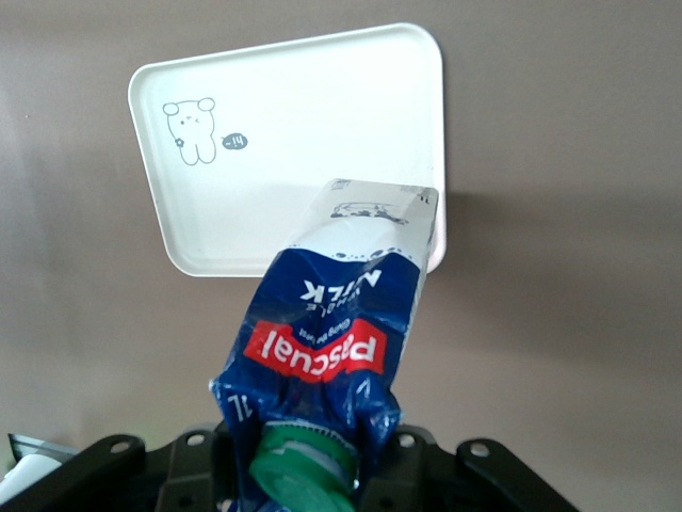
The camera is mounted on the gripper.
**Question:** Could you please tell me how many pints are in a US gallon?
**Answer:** Eight pints

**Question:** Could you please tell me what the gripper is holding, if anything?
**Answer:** The gripper is holding a blue and white Pascual milk carton.

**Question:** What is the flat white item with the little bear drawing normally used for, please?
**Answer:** Carrying or serving things

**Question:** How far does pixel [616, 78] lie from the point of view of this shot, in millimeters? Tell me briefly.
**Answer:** Pixel [616, 78] appears at a camera distance of 315 millimeters.

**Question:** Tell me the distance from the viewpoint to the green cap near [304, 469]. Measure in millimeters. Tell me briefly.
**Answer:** The green cap near [304, 469] has a depth from the camera of 107 millimeters.

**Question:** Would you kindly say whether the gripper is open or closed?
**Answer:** The gripper is closed around an object.

